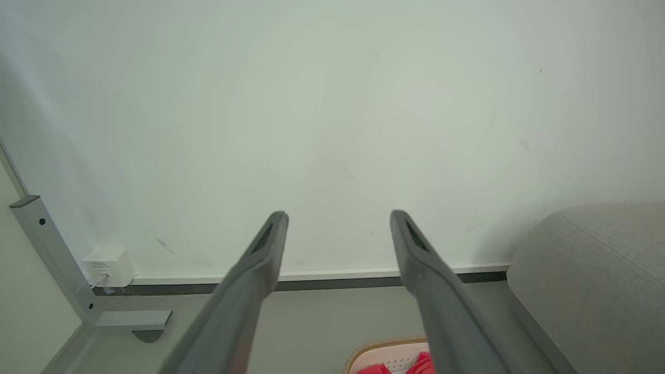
| the spot at pixel (321, 153) vs the spot at pixel (524, 214) closest | the spot at pixel (321, 153) |
| the spot at pixel (101, 93) vs the spot at pixel (405, 229) depth delta | 15.7 inches |
| the spot at pixel (469, 107) distance from viewpoint | 21.9 inches |
